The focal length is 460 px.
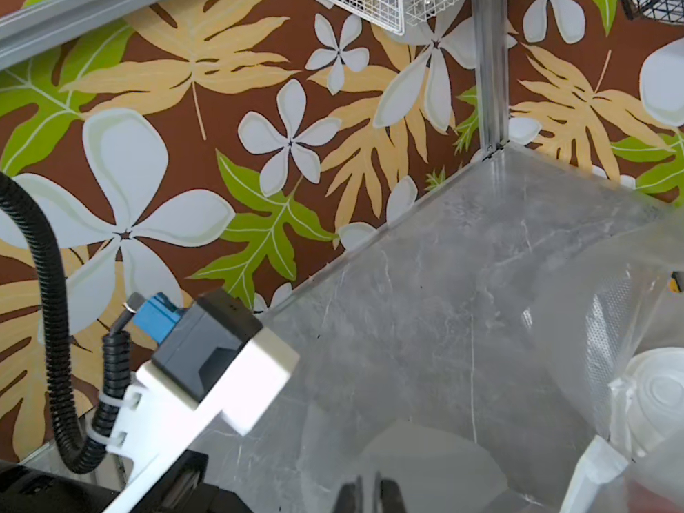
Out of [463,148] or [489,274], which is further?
[463,148]

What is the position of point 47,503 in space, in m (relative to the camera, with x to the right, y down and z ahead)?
(-0.113, 0.089, 0.184)

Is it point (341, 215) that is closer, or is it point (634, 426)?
point (634, 426)

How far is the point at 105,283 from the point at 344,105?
375 millimetres

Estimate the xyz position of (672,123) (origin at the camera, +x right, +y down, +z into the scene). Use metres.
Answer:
(0.424, -0.159, 0.578)

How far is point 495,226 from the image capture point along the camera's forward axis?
66.9 centimetres

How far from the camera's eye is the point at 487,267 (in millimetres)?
622

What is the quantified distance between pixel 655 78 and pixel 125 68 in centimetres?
61.8

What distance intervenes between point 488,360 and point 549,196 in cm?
28.8

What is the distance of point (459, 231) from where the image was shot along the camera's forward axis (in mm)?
684

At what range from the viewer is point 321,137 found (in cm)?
64.8

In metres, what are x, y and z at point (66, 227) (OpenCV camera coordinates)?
(-0.297, -0.031, 0.510)

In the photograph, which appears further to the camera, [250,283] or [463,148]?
[463,148]

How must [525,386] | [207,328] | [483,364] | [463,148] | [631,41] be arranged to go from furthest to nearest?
[463,148]
[631,41]
[483,364]
[525,386]
[207,328]

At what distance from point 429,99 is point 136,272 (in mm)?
490

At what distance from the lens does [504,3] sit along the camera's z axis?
2.250 feet

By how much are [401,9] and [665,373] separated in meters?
0.349

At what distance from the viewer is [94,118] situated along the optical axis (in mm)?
477

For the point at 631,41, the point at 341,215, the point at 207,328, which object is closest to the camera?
the point at 207,328

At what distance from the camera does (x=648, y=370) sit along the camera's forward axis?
288 millimetres

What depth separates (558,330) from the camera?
0.274 m

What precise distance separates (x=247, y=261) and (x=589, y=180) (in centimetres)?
51.7

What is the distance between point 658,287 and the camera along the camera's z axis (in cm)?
27.0
